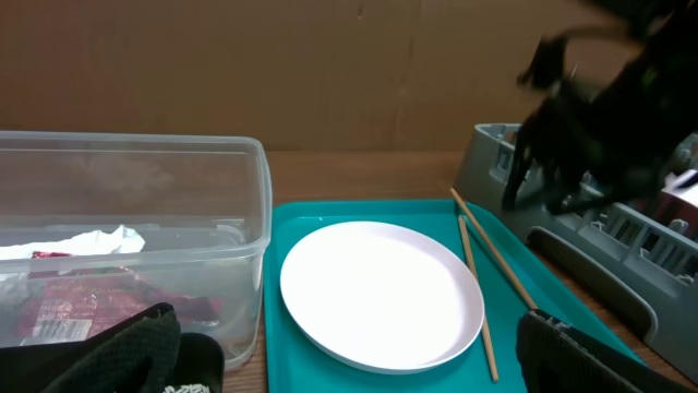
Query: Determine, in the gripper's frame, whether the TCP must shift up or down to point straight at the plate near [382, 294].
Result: Down.
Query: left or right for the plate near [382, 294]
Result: Right.
